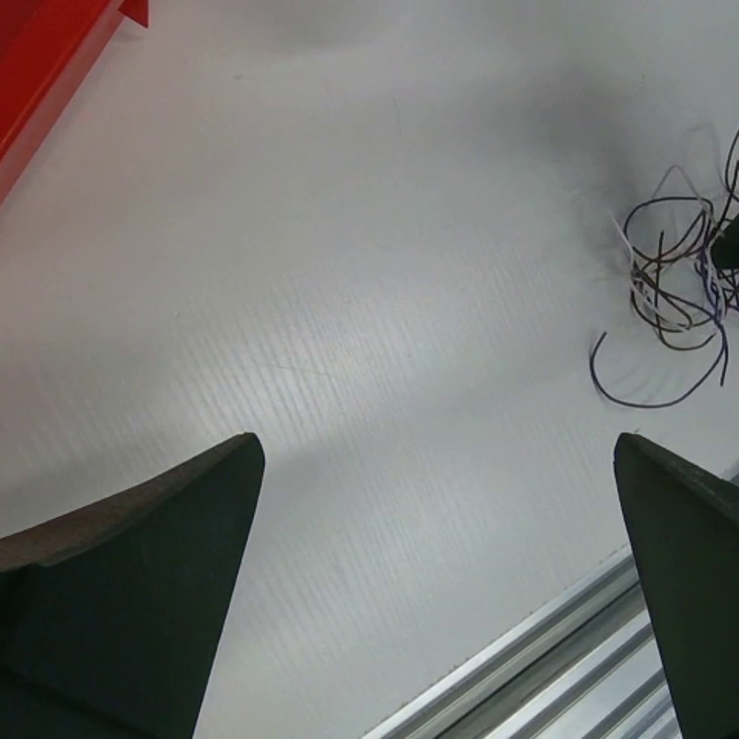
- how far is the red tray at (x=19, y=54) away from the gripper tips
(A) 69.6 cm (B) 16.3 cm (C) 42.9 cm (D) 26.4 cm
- B
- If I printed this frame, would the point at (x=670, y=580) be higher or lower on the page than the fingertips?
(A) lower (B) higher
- A
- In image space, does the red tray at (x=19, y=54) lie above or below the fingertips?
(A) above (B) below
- A
